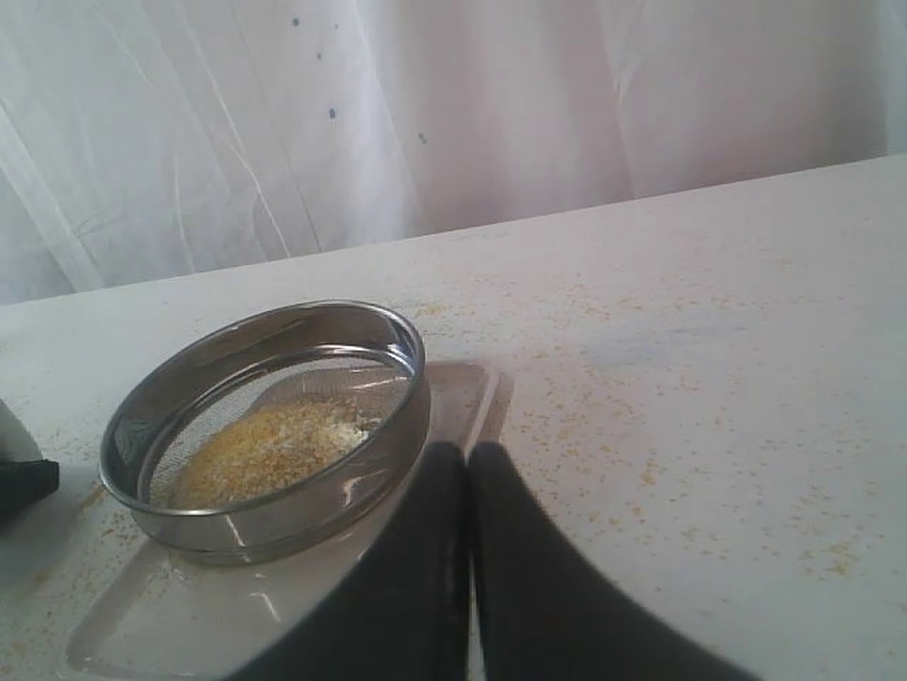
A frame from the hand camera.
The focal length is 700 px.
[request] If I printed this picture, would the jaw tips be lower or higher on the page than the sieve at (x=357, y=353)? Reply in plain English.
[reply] In the picture, the jaw tips appear lower than the sieve at (x=357, y=353).
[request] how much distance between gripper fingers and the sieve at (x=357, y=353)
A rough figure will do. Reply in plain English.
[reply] Approximately 42 cm.
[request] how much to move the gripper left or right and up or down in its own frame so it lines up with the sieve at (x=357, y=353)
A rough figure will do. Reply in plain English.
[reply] Go 7 cm left and 14 cm down.
